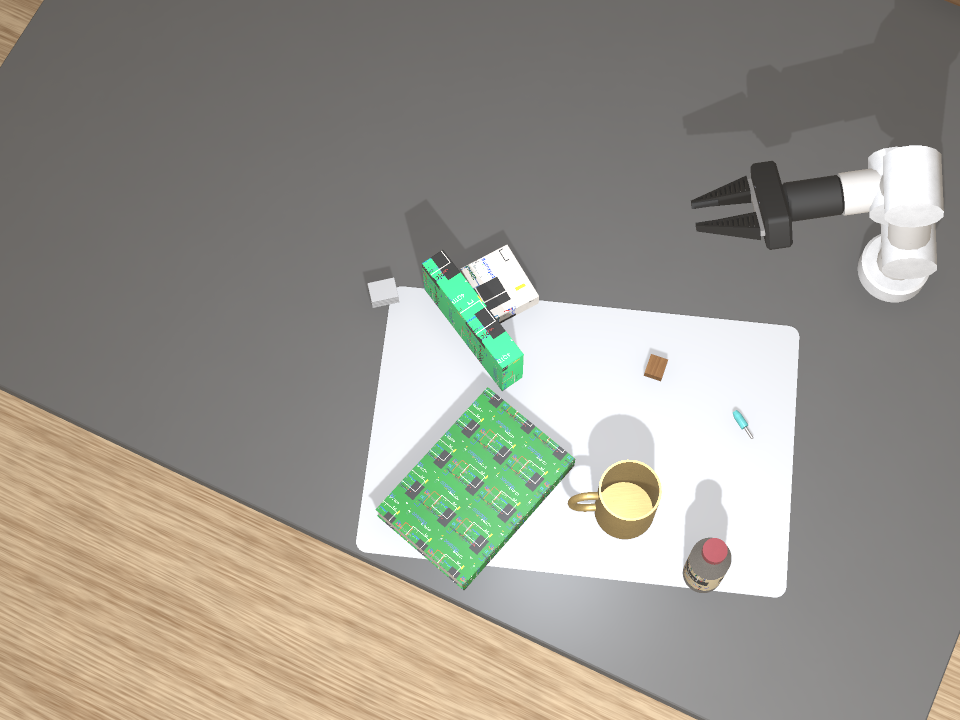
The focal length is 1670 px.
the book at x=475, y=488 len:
22 centimetres
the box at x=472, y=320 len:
19 centimetres
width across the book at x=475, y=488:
15 centimetres
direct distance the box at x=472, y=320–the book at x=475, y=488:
22 centimetres
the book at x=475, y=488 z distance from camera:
213 centimetres
